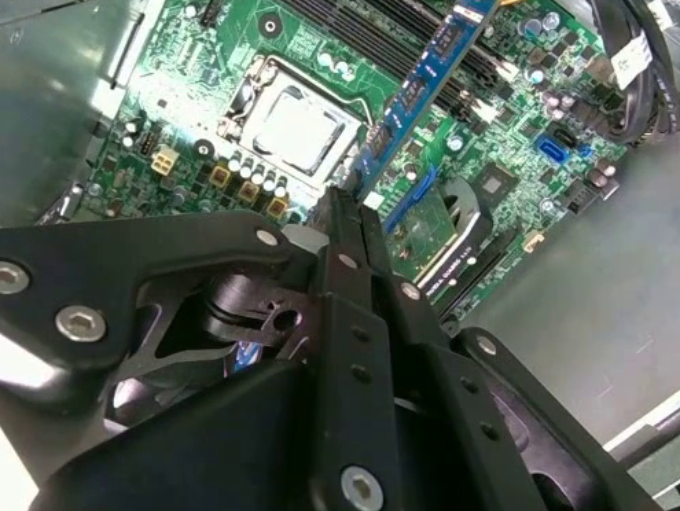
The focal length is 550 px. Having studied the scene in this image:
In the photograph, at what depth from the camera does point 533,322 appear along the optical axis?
306mm

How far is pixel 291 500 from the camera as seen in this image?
65 mm

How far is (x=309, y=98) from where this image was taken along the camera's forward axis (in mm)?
280

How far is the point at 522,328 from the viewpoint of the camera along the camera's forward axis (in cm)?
31.1

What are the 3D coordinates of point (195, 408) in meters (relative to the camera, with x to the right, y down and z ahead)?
(-0.019, 0.021, 0.072)

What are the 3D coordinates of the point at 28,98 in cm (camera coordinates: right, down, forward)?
(-10.8, -5.4, 18.0)

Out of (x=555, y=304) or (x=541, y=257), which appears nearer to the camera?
(x=555, y=304)

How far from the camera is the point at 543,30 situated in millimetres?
270

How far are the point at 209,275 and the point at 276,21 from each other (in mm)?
201

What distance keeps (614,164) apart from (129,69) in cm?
26.2

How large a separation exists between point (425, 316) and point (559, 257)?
0.215m

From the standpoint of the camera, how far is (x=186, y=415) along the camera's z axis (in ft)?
0.231

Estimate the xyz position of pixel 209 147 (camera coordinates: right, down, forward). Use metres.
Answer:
(-0.072, -0.059, 0.297)

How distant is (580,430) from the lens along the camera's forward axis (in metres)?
0.110

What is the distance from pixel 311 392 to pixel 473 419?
2.7cm

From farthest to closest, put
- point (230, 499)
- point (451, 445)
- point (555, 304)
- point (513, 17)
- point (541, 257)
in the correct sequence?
point (541, 257), point (555, 304), point (513, 17), point (451, 445), point (230, 499)

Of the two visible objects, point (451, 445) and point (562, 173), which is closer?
point (451, 445)

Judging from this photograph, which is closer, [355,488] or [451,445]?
[355,488]

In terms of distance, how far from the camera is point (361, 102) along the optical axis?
0.284 m

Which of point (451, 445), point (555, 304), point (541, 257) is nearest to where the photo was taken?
point (451, 445)

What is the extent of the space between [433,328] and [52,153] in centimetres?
20.8

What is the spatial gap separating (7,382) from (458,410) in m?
0.066

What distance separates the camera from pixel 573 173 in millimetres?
308
